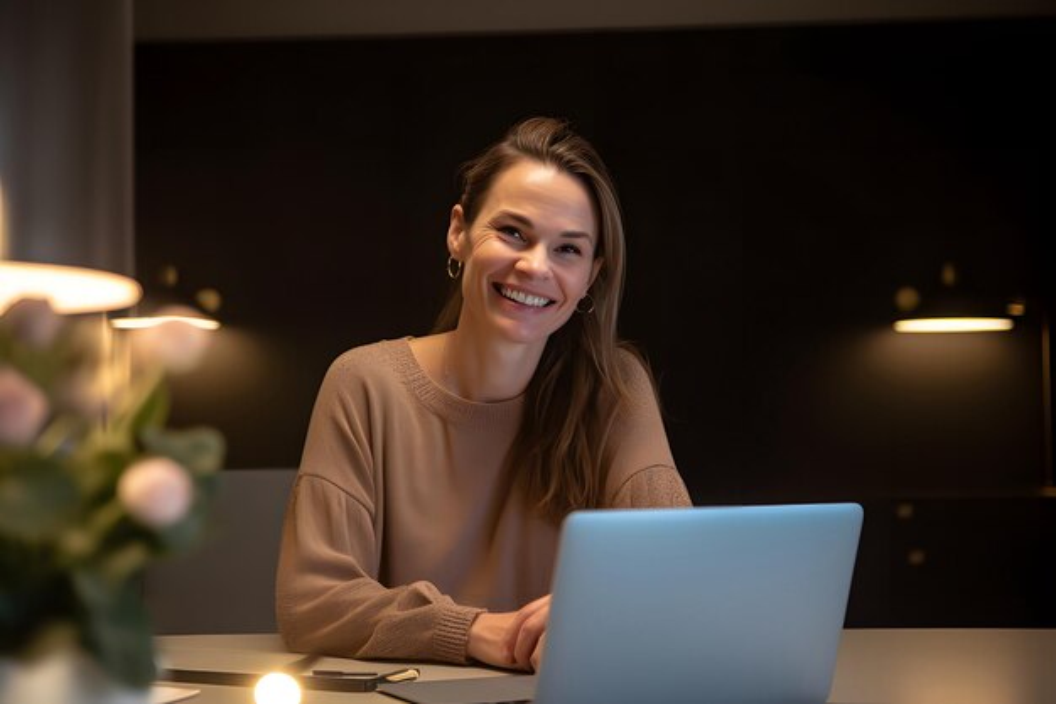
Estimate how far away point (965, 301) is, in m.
3.924
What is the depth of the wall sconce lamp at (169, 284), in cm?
401.2
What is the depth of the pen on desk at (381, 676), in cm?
130.7
